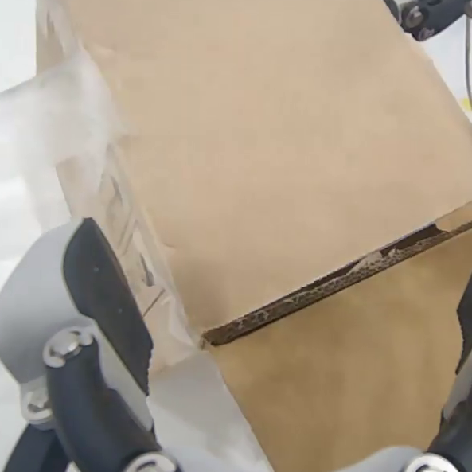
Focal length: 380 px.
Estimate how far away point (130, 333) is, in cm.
9.8
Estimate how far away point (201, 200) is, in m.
0.153
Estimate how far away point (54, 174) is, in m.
0.297
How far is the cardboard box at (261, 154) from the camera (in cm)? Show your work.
Physical span ≈ 13.8 cm
Edges: (140, 238), (419, 47)
Span in pixels = √((419 - 140)² + (238 - 47)²) = 338 px
Depth = focal length · physical span / span in pixels = 380 · 13.8 / 338 = 15.5 cm
